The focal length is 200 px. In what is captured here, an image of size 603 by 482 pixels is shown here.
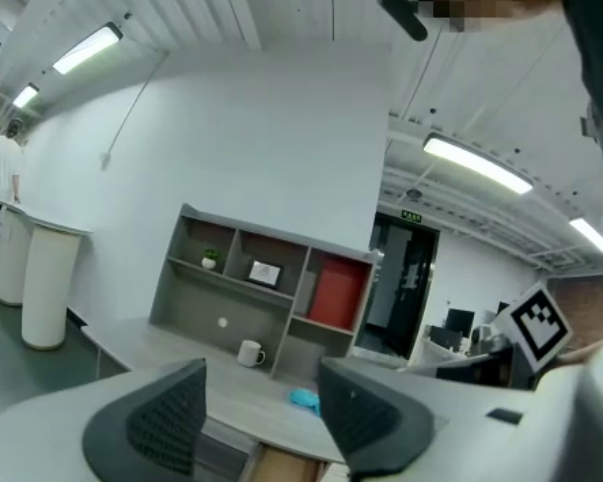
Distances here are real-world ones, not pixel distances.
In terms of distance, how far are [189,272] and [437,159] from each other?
2.754 metres

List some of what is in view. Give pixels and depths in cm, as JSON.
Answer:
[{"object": "white mug", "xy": [250, 353], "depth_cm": 75.7}]

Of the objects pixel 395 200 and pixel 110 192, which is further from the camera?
pixel 395 200

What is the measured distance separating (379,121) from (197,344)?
1513mm

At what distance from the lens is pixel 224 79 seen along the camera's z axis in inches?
48.72

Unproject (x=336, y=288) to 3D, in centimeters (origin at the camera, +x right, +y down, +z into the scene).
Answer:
(15.1, 20.2, 86.5)

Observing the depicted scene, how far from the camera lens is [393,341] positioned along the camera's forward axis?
3.621m

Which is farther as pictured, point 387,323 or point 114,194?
point 387,323

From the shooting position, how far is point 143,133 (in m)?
1.202

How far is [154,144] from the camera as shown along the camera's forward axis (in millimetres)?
1161

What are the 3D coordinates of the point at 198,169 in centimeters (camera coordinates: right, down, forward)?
(-58.7, -43.6, 107.8)

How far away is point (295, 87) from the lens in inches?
45.89

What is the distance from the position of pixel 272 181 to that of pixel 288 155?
17.1 centimetres

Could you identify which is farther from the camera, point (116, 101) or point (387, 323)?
point (387, 323)

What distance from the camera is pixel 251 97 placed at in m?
1.169

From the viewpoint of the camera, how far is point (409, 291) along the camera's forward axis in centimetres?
374.3

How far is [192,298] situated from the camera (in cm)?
90.5

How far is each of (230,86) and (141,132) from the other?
2.512ft
